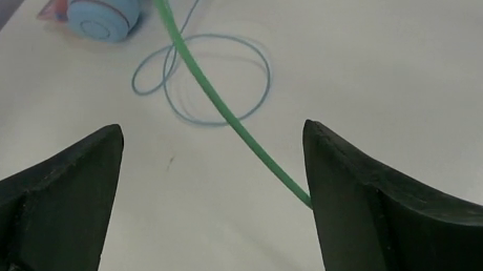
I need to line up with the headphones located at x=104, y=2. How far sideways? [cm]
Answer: Left by 12.0 centimeters
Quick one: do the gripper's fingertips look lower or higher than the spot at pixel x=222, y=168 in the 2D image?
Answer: Higher
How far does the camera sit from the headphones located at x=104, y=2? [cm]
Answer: 42.9 centimeters
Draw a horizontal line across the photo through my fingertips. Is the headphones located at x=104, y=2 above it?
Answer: Yes
